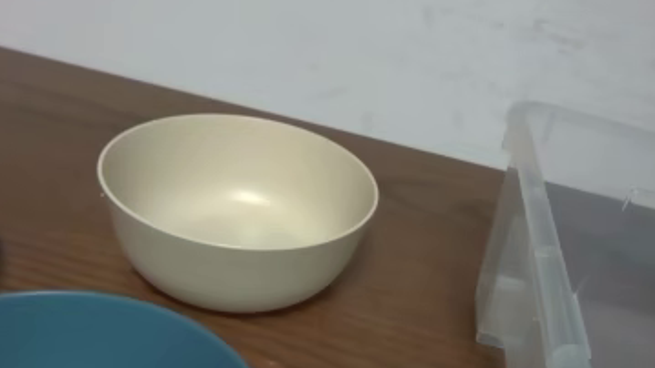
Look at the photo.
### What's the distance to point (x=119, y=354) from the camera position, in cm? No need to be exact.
approx. 27 centimeters

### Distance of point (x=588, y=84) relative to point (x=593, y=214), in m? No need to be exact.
approx. 0.20 meters

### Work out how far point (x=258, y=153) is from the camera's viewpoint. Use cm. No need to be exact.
approx. 45 centimeters

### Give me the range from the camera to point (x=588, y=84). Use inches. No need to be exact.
approx. 21 inches

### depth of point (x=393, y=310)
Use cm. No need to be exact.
approx. 38 centimeters

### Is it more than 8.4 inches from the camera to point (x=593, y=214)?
yes

